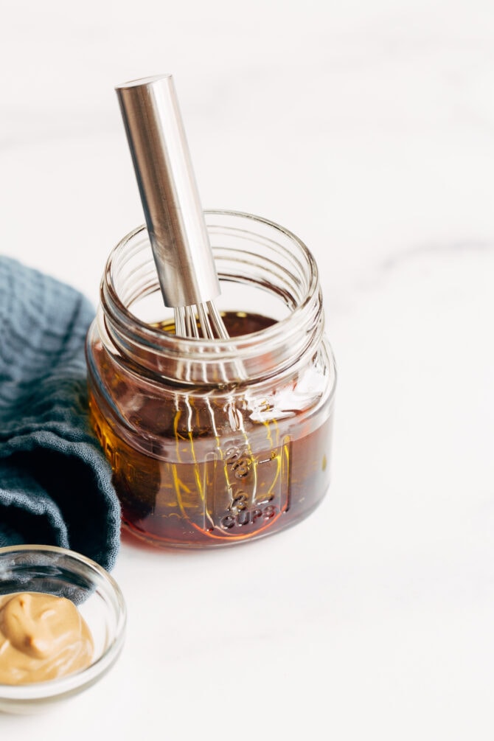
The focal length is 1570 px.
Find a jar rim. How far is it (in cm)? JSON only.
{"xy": [216, 345], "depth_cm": 48.3}
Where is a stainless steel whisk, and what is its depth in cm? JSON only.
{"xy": [171, 206], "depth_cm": 48.7}
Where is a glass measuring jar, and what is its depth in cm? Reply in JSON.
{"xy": [216, 392], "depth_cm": 49.7}
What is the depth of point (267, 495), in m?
0.522
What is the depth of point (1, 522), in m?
0.518
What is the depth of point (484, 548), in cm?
54.6
